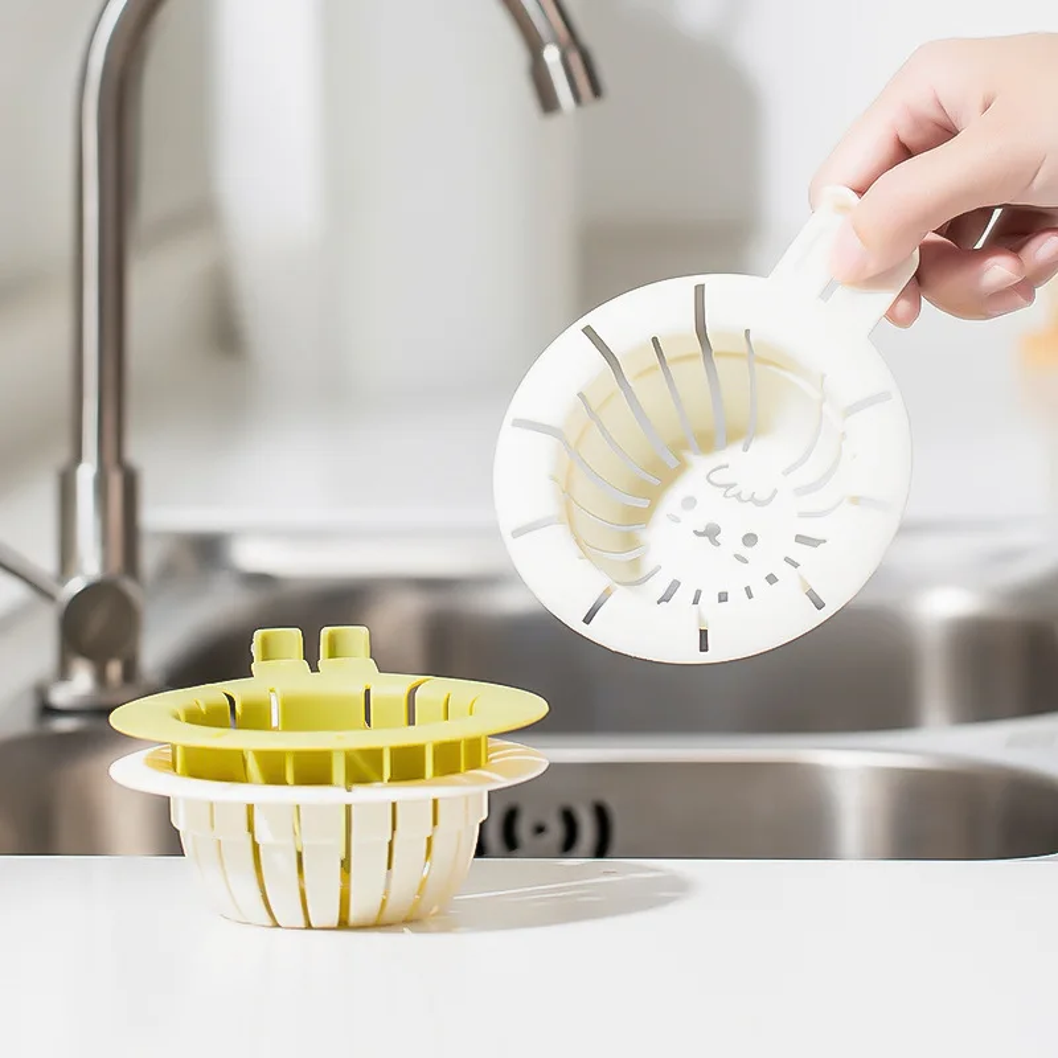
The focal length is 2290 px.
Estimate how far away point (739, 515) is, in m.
0.62
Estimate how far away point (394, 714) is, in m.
0.65
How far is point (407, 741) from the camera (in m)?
0.58
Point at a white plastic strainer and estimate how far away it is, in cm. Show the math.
Location: (709, 458)
Endpoints: (550, 609), (915, 259)
Size in the image = sqrt((915 - 550)^2 + (609 - 259)^2) = 506 px
True size: about 13.3 cm
Distance = focal length * true size / size in the image = 2290 * 13.3 / 506 = 60.2 cm
